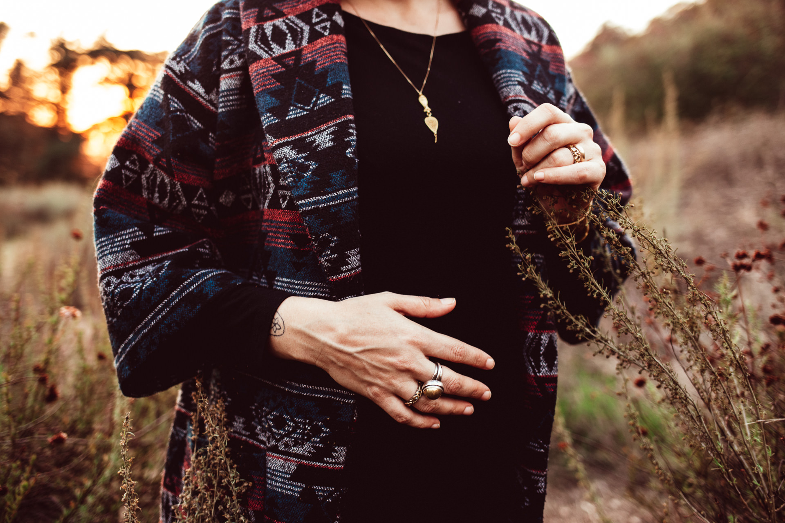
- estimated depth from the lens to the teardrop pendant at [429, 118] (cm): 44.4
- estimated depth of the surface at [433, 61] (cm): 49.6
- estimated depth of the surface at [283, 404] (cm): 39.5
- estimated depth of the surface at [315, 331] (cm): 37.0
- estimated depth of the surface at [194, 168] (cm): 42.2
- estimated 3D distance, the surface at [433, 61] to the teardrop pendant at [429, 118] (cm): 9.0
